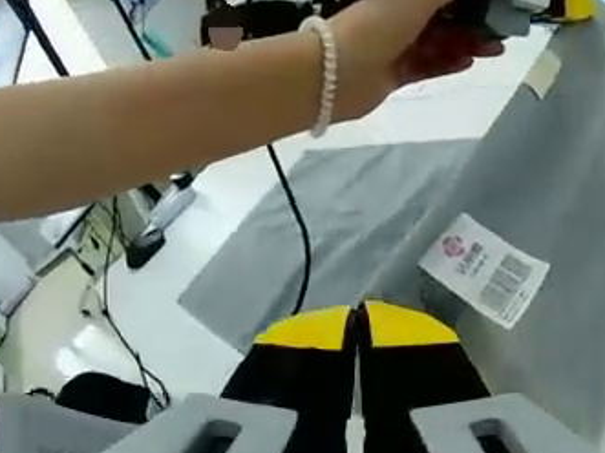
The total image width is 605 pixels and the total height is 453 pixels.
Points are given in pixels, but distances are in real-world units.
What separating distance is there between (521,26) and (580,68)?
0.147 ft

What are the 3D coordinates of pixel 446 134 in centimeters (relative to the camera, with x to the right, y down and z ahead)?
(19.3, -11.9, 48.1)

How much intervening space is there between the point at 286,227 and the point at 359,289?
18.5 centimetres

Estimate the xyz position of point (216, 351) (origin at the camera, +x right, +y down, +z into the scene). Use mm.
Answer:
(-100, 148, 427)

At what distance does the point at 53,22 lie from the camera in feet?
12.139

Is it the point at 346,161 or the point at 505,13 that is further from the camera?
the point at 346,161

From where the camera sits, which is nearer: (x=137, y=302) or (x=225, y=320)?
(x=225, y=320)

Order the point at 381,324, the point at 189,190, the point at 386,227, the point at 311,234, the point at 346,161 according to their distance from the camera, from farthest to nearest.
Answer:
the point at 189,190 → the point at 346,161 → the point at 311,234 → the point at 386,227 → the point at 381,324

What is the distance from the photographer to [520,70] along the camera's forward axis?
48.1 cm

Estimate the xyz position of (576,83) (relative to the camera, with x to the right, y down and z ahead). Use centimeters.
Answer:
(15.4, -7.3, 16.6)

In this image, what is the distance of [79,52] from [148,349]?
193.79 inches

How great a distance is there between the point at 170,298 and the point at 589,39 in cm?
58.6

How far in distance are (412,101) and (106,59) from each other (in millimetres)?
4873

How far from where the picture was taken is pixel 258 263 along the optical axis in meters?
0.509

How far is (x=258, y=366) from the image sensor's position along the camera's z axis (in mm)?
88

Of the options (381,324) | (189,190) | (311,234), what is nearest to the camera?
(381,324)

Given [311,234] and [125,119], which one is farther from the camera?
[311,234]

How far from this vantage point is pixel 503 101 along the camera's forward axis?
45.6 cm

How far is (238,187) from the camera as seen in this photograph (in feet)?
2.357

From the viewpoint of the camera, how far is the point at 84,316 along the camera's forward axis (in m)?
2.527

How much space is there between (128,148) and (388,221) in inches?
12.69

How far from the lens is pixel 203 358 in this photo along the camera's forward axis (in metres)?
0.428

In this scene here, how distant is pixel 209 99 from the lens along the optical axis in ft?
0.513
